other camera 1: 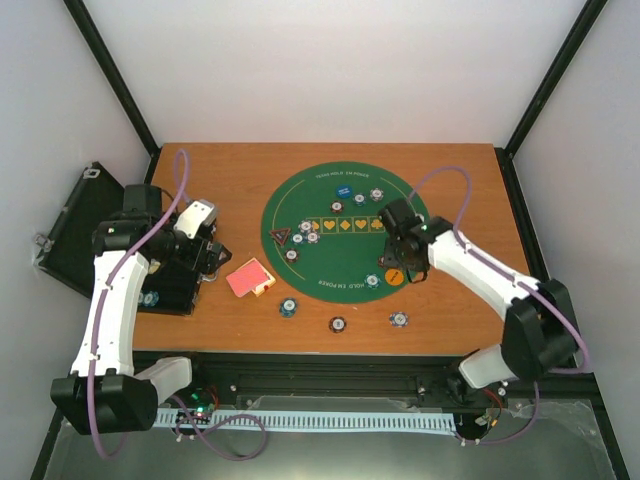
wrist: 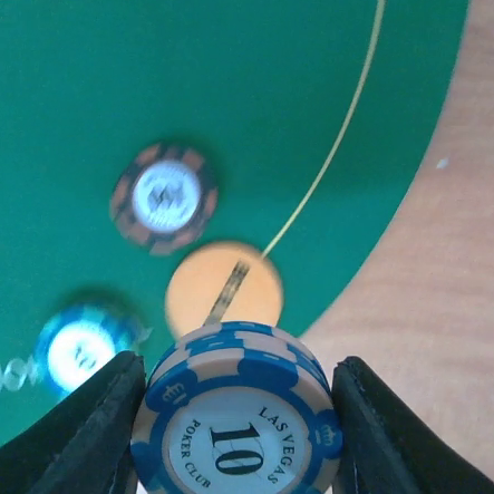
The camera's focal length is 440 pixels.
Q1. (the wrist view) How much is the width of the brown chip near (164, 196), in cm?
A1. about 3.9 cm

